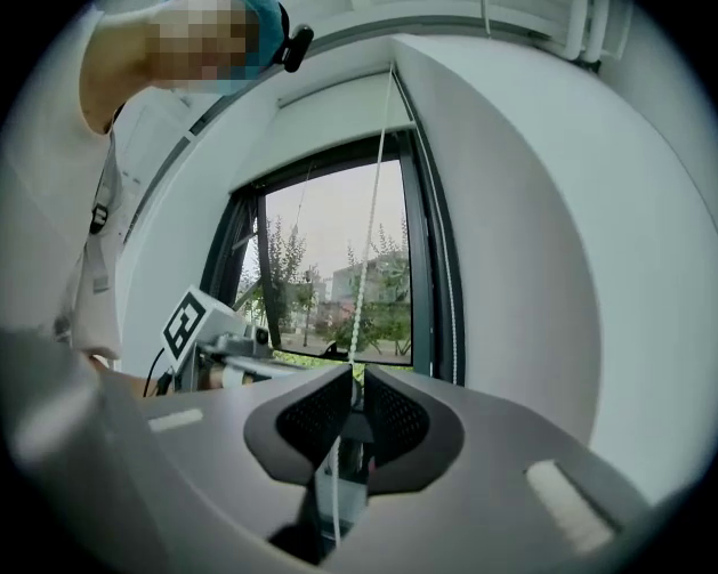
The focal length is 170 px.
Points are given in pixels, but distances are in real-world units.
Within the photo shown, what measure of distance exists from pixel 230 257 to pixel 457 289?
0.76 m

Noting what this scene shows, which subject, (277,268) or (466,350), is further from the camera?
(277,268)

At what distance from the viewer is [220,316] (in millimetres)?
124

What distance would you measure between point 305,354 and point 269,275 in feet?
1.28

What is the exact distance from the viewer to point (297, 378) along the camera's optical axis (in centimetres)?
8.0

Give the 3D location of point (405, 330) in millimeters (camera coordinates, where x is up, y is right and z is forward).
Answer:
(-157, 168, 601)

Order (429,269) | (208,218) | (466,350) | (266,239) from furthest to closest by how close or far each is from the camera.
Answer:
(266,239) > (208,218) > (429,269) > (466,350)

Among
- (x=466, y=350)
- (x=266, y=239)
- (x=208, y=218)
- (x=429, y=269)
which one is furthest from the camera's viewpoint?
(x=266, y=239)

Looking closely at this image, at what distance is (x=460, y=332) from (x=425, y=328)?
0.221ft

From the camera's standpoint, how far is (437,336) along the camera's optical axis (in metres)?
0.30

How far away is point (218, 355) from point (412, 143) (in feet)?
2.06

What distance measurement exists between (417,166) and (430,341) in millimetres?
438

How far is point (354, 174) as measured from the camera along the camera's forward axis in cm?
57.6

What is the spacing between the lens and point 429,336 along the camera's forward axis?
0.29 metres

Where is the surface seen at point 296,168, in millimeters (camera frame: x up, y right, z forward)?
(471, -252, 585)

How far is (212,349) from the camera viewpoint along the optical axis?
108 mm

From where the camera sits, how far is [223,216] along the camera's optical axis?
552 mm

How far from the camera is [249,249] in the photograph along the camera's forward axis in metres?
0.69

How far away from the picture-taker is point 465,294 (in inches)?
9.91

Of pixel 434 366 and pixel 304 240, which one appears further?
pixel 304 240

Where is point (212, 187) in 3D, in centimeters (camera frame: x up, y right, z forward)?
(38.4, -57.4, 50.0)

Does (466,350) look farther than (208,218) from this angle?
No

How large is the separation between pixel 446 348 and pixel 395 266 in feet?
1.23
